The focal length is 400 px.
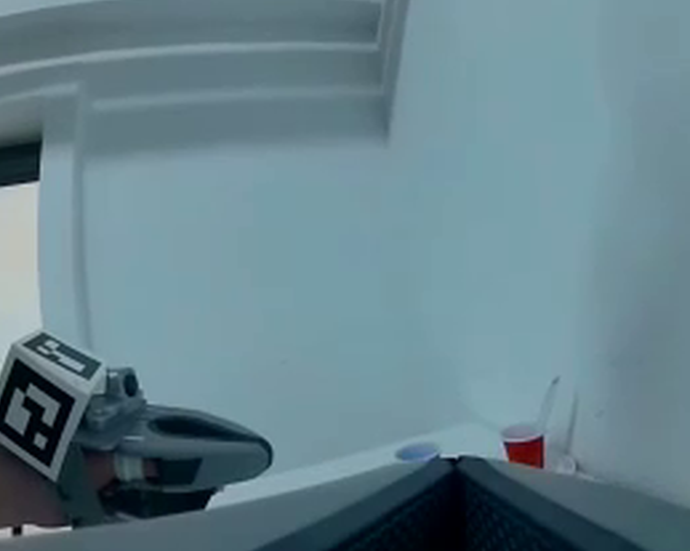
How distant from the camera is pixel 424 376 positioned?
3.768 ft

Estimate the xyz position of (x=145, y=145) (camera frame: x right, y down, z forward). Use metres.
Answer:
(-0.604, -0.373, 1.167)

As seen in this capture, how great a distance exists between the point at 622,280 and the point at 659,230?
8.5 cm

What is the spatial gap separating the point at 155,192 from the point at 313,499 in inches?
48.58

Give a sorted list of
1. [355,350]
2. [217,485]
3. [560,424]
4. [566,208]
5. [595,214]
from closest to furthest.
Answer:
[217,485], [595,214], [566,208], [560,424], [355,350]

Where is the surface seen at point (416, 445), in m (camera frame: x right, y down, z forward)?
(0.103, 0.269, 0.602)

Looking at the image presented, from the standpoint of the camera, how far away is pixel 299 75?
4.133ft

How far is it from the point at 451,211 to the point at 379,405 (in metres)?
0.633

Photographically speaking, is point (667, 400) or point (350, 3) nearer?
point (667, 400)

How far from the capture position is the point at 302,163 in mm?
1229

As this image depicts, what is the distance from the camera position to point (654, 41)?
0.303m

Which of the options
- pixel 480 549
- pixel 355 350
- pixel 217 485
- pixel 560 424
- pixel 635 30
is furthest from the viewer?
pixel 355 350

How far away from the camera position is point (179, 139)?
3.883ft

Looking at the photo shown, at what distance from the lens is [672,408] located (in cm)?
34.4

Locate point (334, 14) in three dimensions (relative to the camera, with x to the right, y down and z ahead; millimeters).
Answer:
(-75, -870, 1233)

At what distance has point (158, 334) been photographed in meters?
1.122

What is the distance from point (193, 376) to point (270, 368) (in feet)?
0.700

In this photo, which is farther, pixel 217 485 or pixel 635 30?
pixel 635 30

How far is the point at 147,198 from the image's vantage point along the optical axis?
115.3cm

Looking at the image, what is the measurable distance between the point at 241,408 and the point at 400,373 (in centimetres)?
46.6

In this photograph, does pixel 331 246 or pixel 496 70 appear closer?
pixel 496 70

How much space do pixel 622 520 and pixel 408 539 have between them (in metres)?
0.045

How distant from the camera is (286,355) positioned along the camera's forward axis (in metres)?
1.162
